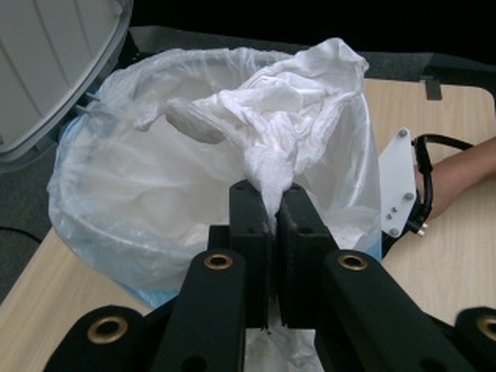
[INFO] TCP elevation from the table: 32 centimeters
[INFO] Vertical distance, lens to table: 42 centimeters
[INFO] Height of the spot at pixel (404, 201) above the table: 15 centimeters
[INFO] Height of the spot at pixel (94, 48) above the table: 27 centimeters
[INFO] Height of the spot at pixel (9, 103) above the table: 30 centimeters
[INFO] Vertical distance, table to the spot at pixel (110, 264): 23 centimeters
